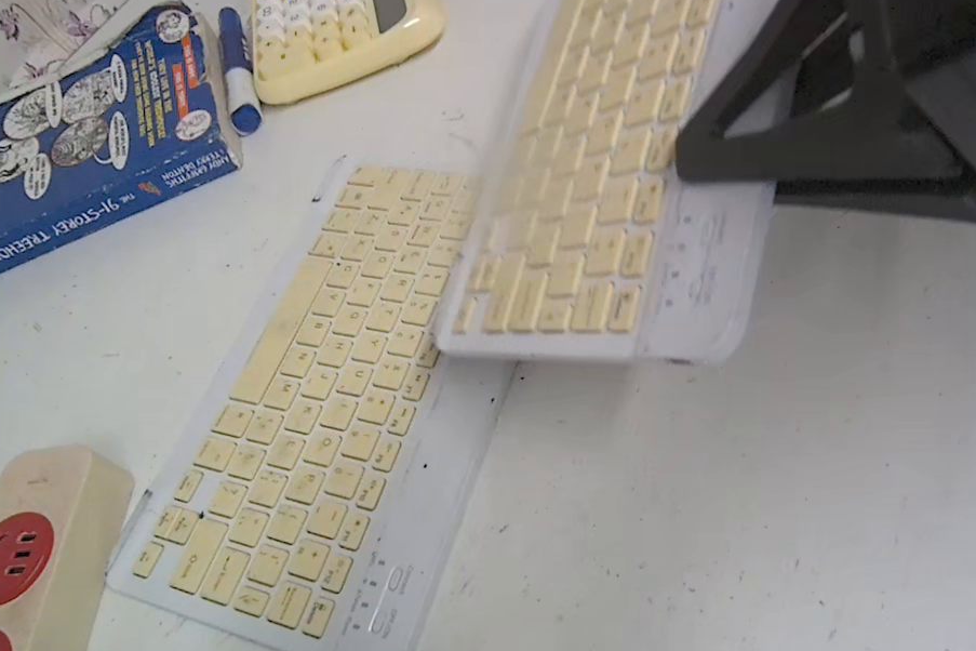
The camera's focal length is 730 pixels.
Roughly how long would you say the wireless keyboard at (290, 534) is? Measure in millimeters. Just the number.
237
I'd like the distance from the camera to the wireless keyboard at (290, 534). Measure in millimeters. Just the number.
310
